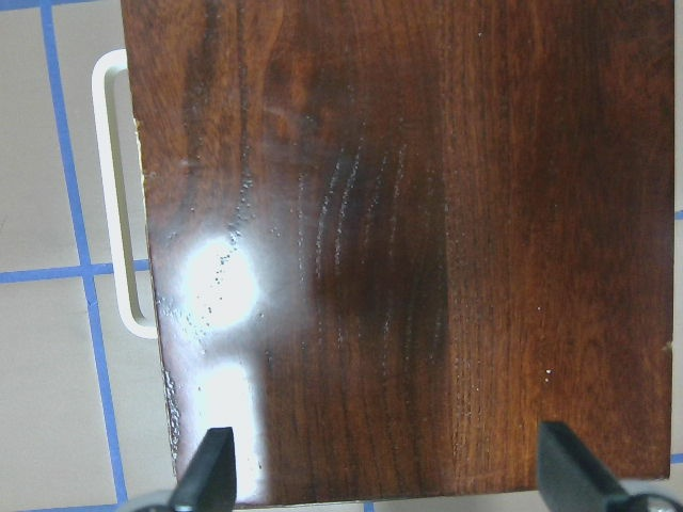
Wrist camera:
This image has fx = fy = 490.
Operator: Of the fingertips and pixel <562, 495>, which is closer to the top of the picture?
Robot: The fingertips are closer to the top edge than pixel <562, 495>.
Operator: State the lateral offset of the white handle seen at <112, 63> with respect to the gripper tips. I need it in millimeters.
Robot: I'd say 144 millimeters to the left.
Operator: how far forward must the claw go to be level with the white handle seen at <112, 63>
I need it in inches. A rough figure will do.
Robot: 5 inches.
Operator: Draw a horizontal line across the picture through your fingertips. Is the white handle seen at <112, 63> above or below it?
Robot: The white handle seen at <112, 63> appears above the fingertips in the picture.
